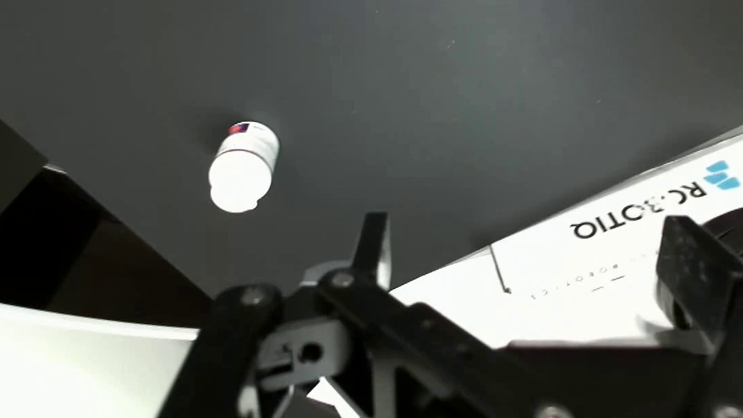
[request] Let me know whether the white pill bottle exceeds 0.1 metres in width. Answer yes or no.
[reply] no
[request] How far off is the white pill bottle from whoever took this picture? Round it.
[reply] 0.47 metres.
